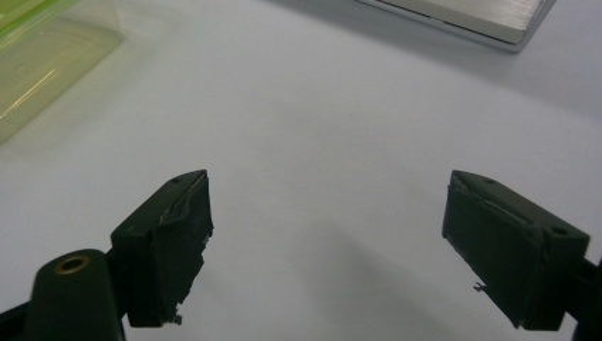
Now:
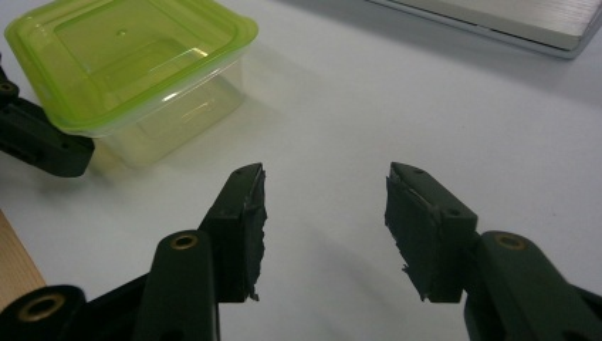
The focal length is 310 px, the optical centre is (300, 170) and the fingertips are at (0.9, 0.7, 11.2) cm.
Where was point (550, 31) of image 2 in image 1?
[498, 25]
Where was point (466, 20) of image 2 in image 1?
[420, 12]
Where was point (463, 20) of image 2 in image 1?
[417, 12]
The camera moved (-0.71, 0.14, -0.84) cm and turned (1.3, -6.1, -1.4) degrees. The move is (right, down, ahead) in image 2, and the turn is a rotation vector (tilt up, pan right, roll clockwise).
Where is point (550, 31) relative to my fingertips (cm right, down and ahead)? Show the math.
Same point in image 1: (498, 25)
Lens distortion: small
Without the rotation = (498, 25) rotated by (-1.3, 6.1, 1.4) degrees = (549, 28)
Disparity in y = 28 − 31 = -3 px, too small to triangulate
Estimated depth ≈ 20.3 cm
Right of the camera ≈ 16.5 cm
Down from the camera ≈ -9.2 cm
From the fingertips = (right, down, depth) − fingertips = (16.5, -9.2, 20.3) − (0.9, 0.7, 11.2) = (15.6, -9.9, 9.1) cm
Is that point where the fingertips would close? no
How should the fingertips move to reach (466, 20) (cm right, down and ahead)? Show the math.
Same point in image 1: (420, 12)
Lens distortion: small
Without the rotation = (420, 12) rotated by (-1.3, 6.1, 1.4) degrees = (462, 17)
Disparity in x = 462 − 466 = -4 px, too small to triangulate
Estimated depth ≈ 22.8 cm
Right of the camera = (x − centre x) × depth / focal length = (466 − 300) × 22.8 / 310 = 12.2 cm
Down from the camera = (y − centre y) × depth / focal length = (20 − 170) × 22.8 / 310 = -11.0 cm
From the fingertips = (right, down, depth) − fingertips = (12.2, -11.0, 22.8) − (0.9, 0.7, 11.2) = (11.3, -11.7, 11.6) cm
Is that point where the fingertips would close? no
